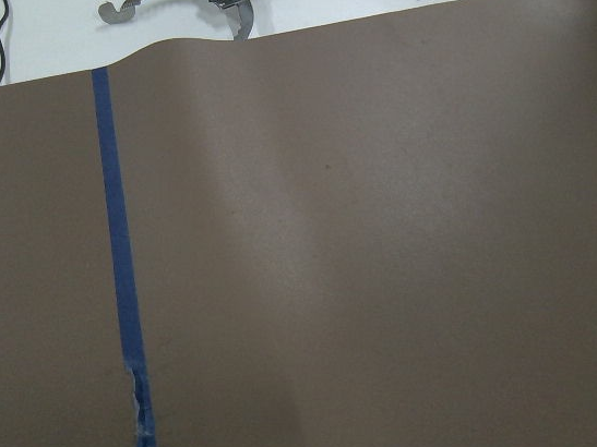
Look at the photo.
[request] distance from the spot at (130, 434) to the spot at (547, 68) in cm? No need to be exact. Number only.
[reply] 33
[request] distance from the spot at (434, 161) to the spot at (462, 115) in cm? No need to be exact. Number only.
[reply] 4
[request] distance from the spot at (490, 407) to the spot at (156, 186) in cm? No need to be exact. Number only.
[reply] 20
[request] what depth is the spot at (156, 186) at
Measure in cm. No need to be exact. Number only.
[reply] 29
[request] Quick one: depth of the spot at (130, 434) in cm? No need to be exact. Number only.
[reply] 22
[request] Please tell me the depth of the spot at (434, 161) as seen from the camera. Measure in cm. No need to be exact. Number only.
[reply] 30
